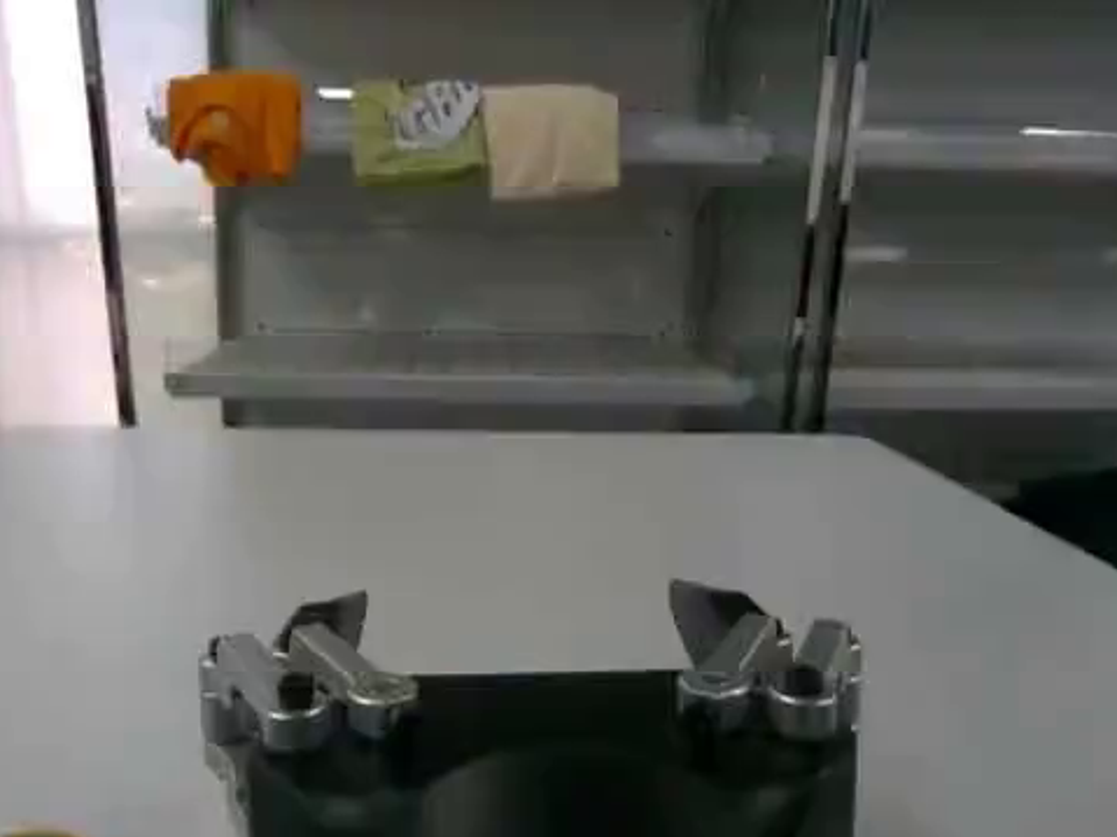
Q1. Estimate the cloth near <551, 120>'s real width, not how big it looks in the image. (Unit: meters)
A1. 0.187 m

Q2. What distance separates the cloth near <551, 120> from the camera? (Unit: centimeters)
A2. 109.4 cm

